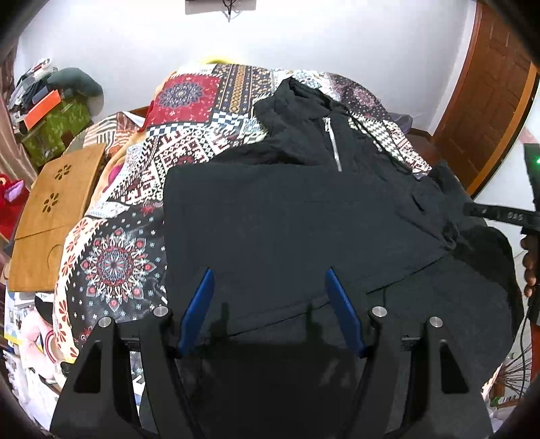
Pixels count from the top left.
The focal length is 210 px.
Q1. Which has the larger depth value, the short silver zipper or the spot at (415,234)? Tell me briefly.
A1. That's the short silver zipper.

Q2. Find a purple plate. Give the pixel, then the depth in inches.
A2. I can't spot any purple plate.

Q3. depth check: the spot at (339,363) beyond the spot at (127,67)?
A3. No.

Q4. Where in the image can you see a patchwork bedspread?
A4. (189,134)

